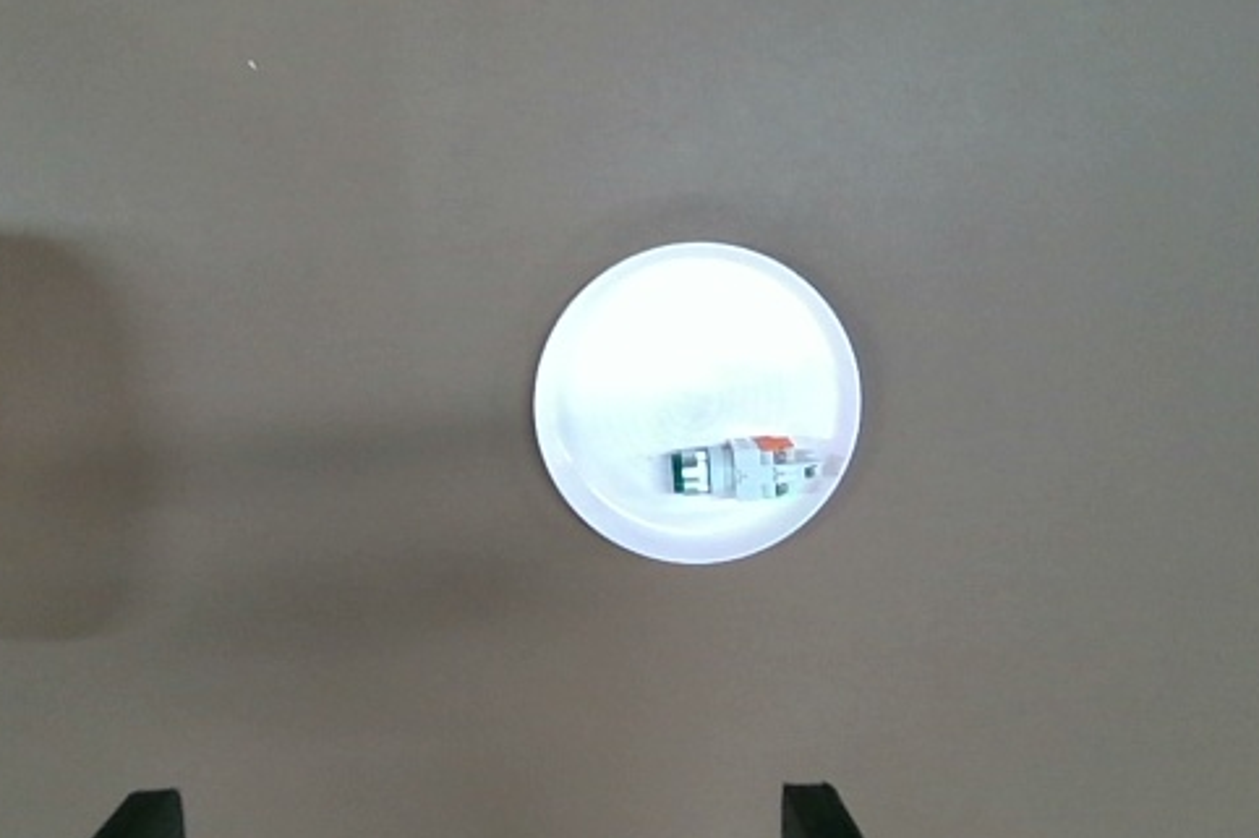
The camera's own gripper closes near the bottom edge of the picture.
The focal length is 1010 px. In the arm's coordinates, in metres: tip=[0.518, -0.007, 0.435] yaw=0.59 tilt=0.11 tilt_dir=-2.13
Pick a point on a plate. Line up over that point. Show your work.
Plate: at (698, 343)
Where the gripper would land: (602, 419)
Gap right in the image ~ 0.056 m
Gap up in the image ~ 0.044 m
Image right, in the arm's axes = (cos(yaw), sin(yaw)) = (cos(0.59), sin(0.59)) = (0.831, 0.556)
Image up, in the arm's axes = (-sin(yaw), cos(yaw)) = (-0.556, 0.831)
Move = gap right * image right + gap up * image up = 0.056 * (0.831, 0.556) + 0.044 * (-0.556, 0.831) = (0.022, 0.068) m
Goal = tip + move = (0.518, -0.007) + (0.022, 0.068) = (0.540, 0.061) m
Distance to move = sqrt(0.022**2 + 0.068**2) = 0.071 m
Lined up to begin with (within 0.02 m)? 0.071 >= 0.02, so no
